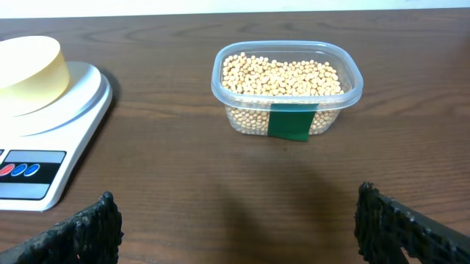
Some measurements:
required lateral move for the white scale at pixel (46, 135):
Left
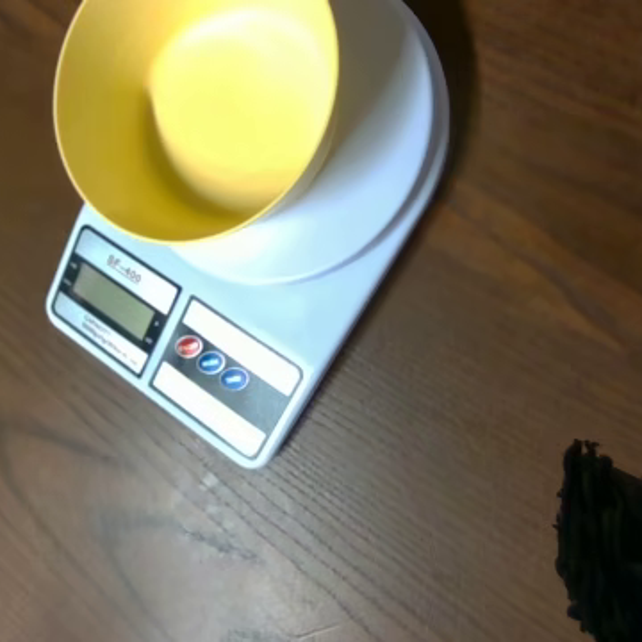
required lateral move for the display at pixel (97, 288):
Left
